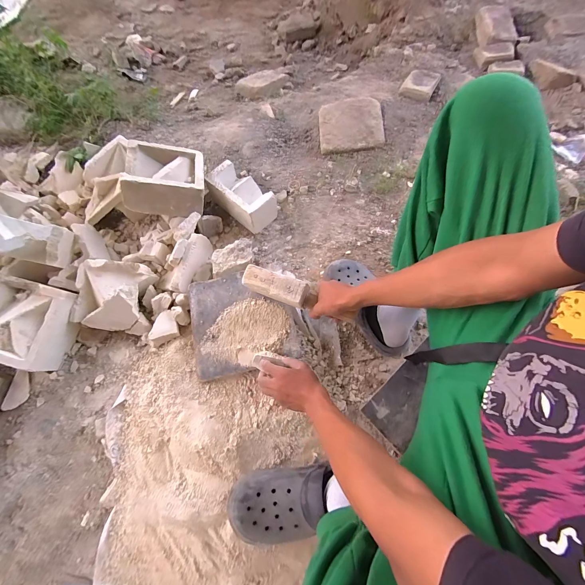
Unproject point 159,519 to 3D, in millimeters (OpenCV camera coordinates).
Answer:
(-251, 429, 522)

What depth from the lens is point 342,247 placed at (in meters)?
0.787

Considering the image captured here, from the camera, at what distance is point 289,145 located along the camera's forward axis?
951mm

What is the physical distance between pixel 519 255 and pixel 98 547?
89.5 cm

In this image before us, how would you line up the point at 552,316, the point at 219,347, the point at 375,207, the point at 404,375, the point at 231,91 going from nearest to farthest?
the point at 552,316 → the point at 404,375 → the point at 219,347 → the point at 375,207 → the point at 231,91

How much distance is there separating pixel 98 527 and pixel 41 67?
1.637 metres

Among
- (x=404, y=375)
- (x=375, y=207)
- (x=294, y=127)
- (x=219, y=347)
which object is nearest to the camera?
(x=404, y=375)

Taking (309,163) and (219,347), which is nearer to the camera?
(219,347)

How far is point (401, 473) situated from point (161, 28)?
7.620 ft

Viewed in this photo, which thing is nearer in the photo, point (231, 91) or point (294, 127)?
point (294, 127)

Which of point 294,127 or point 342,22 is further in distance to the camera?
point 342,22

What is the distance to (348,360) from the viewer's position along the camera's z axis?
2.209 feet

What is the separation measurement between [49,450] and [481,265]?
3.094 ft

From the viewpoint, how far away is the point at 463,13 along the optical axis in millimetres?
1111

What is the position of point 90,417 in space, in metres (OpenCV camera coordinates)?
(-0.479, 0.297, 0.655)

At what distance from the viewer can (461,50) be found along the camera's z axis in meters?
1.047

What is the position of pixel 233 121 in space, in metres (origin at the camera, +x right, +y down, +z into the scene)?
(-0.220, -0.637, 1.027)

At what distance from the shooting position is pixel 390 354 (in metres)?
0.654

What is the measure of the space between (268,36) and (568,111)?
1.465m

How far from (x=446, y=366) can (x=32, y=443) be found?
0.907 meters

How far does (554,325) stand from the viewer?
25.5 centimetres

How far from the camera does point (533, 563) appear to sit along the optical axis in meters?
0.203

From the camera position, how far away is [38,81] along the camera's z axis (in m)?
1.010
